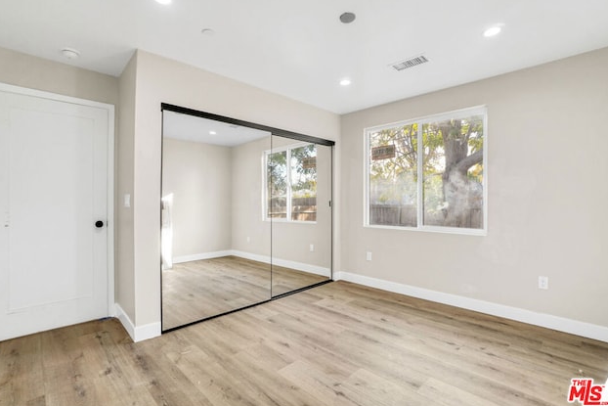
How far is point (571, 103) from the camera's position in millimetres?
2837

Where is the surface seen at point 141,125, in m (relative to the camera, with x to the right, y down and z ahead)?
(-1.50, -0.71, 2.68)

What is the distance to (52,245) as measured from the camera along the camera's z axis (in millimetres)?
2886

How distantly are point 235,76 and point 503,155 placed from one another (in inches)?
122

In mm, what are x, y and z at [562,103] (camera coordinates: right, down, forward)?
(2538, -980, 2879)

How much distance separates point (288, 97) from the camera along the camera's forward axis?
13.0 feet

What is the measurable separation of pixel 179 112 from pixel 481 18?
274 centimetres

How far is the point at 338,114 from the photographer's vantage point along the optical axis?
473 cm

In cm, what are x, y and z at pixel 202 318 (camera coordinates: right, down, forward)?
(-107, 122, 308)

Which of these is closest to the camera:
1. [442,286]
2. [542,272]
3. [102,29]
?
[102,29]

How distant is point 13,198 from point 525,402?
438 cm

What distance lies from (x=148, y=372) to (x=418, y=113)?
4.00 meters

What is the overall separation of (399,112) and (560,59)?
5.54 feet

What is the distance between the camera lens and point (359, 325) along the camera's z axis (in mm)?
2997

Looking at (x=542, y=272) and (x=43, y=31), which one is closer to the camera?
(x=43, y=31)

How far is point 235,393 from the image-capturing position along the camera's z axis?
76.0 inches

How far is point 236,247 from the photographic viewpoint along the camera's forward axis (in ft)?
11.8

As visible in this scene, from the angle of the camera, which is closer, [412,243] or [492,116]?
[492,116]

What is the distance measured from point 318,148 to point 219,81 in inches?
69.4

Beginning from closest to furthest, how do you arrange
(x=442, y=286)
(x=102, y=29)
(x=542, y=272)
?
(x=102, y=29)
(x=542, y=272)
(x=442, y=286)

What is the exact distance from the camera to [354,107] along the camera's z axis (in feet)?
14.3

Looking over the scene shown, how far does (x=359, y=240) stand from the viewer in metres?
4.50
